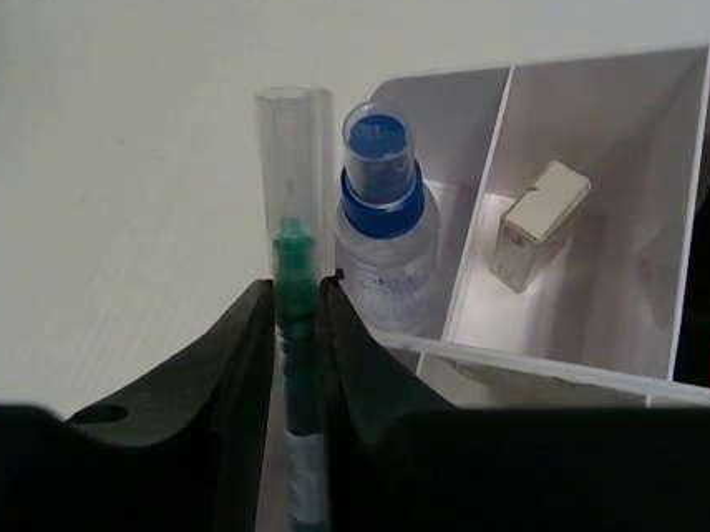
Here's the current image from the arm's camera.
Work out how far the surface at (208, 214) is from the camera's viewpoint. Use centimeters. About 30.0 cm
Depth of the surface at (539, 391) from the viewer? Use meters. About 0.169 m
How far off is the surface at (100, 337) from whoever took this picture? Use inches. About 11.2 in
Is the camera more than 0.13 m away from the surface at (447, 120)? Yes
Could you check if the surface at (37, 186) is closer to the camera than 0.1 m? No
